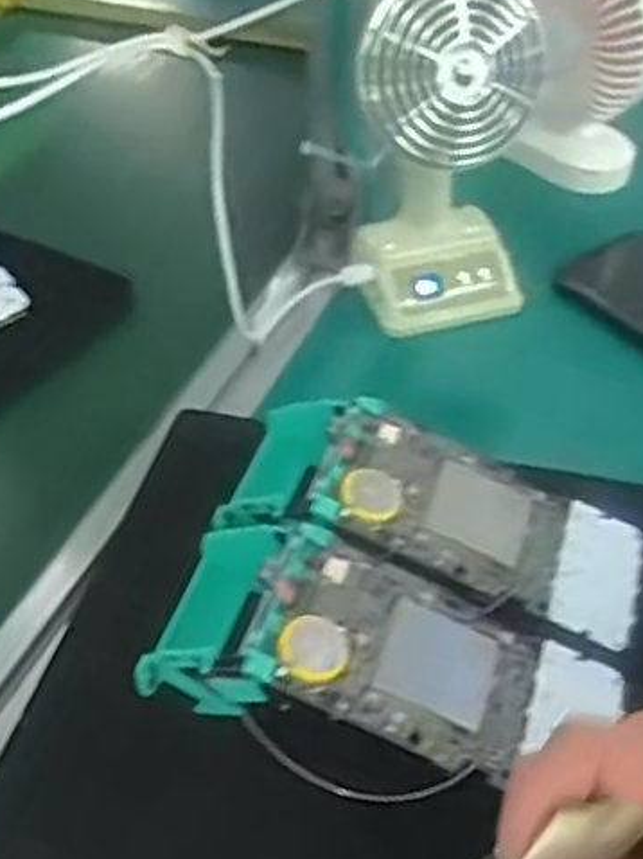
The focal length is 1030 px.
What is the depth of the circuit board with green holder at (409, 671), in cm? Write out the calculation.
Edges: (178, 602), (621, 711)
Real span ≈ 16.5 cm
Apparent span = √((621 − 178)² + (711 − 602)²) = 456 px
Depth = focal length × real span ÷ apparent span = 1030 × 16.5 ÷ 456 = 37.3 cm
